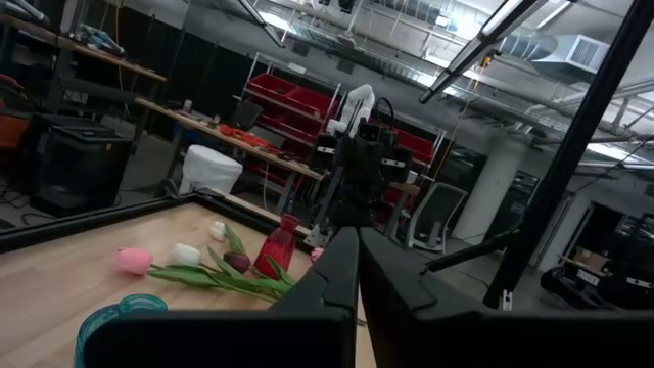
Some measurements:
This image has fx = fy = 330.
**Question:** If the gripper sweeps from the far right of the camera view to the far left, does it pass the pink tulip at column 135, row 259 before or after passing its current position?
**Answer:** After.

**Question:** To get the pink tulip at column 135, row 259 closer to the gripper, should someone slide it left or right in the camera image?
**Answer:** Right.

